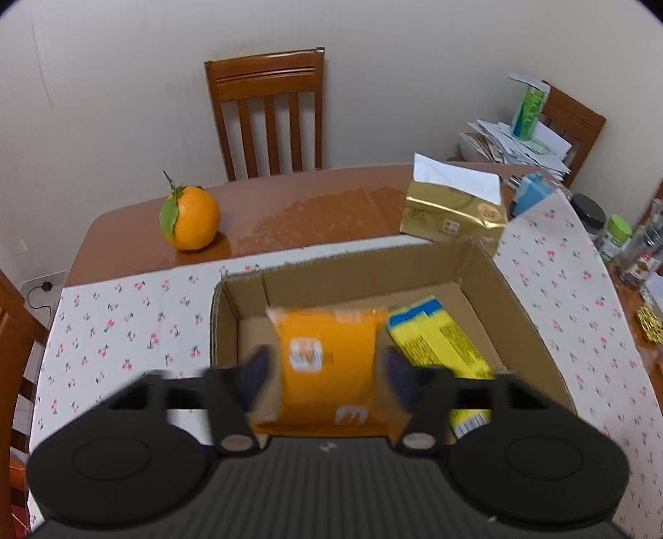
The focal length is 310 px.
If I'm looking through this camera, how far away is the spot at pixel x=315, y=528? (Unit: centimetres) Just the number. 4
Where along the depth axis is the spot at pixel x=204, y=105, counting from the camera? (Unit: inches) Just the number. 35
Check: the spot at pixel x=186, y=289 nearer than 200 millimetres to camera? no
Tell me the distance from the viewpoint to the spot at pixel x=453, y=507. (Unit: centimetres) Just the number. 4
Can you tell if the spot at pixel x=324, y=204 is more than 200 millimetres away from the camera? yes
